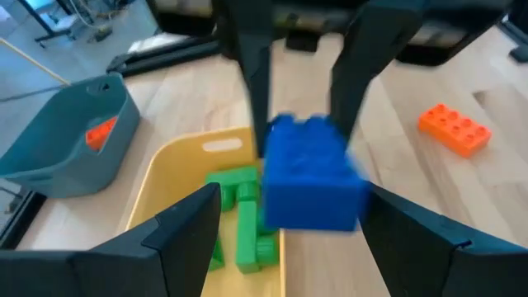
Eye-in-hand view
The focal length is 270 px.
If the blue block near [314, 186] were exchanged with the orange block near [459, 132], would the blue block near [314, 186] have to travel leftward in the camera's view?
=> no
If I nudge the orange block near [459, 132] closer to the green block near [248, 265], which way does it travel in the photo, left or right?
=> left
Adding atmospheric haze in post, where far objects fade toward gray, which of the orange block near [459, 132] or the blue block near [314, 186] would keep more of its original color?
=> the blue block
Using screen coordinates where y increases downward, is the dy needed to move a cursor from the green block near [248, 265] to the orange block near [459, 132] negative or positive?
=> negative
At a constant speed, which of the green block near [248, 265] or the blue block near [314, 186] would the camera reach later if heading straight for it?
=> the green block
